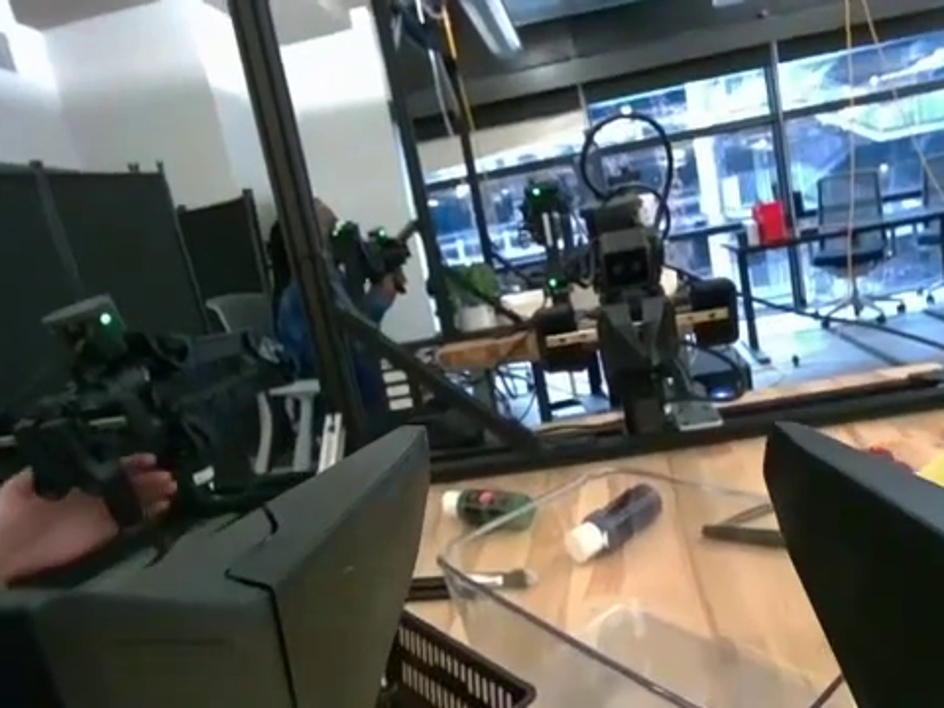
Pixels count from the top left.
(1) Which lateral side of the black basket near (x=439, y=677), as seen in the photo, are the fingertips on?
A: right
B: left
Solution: A
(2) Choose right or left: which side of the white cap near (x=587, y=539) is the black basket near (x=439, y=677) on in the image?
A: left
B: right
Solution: A
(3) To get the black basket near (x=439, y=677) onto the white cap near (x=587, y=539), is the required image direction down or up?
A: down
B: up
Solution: B
